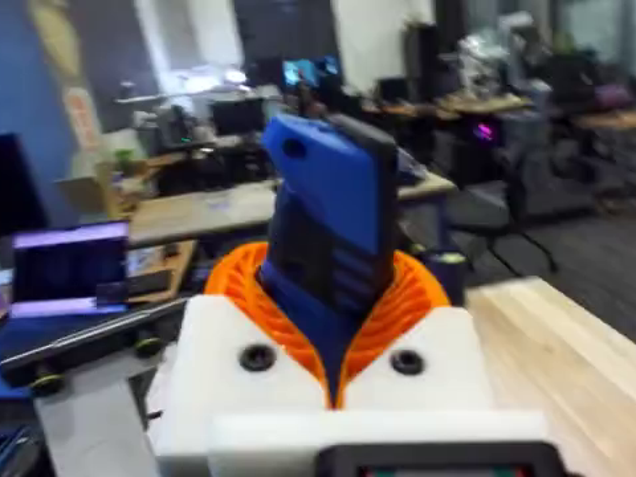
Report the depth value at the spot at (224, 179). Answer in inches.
Approximately 143.6 in.

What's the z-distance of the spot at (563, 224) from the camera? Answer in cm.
That's 373.7 cm.

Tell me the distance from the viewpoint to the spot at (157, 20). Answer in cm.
That's 543.1 cm.

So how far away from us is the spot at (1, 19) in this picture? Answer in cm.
268.2 cm, roughly.

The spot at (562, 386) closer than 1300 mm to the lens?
Yes

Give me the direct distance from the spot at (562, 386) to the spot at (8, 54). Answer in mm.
Estimated: 3184 mm.

